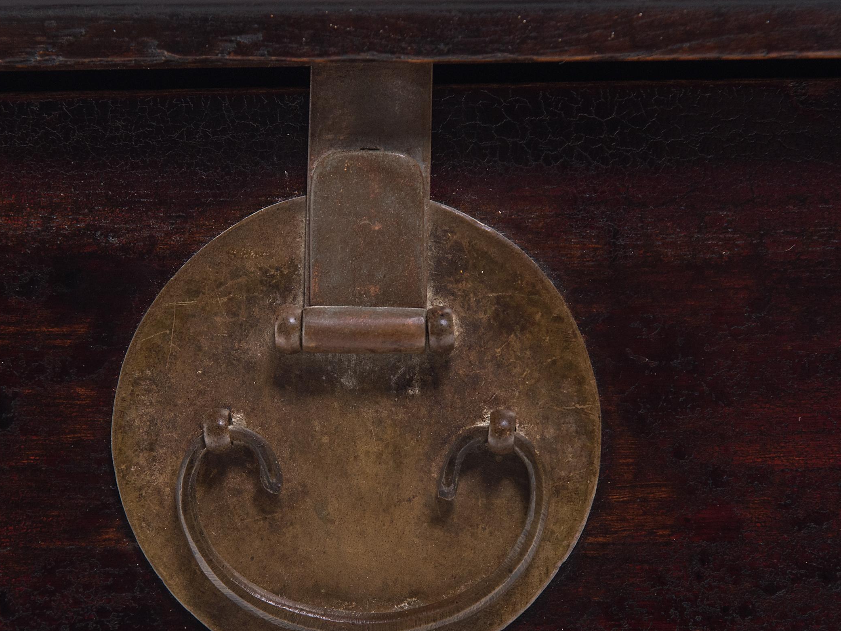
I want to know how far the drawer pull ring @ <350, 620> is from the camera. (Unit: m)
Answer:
Approximately 0.284 meters.
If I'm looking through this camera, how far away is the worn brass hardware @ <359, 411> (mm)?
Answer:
Approximately 291 millimeters.
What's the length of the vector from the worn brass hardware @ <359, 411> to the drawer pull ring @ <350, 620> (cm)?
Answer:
Approximately 5.4 centimeters.
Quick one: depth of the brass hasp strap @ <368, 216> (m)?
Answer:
Approximately 0.286 meters.
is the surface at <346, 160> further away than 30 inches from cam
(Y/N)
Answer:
N.
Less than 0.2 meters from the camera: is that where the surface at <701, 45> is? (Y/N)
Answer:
N.
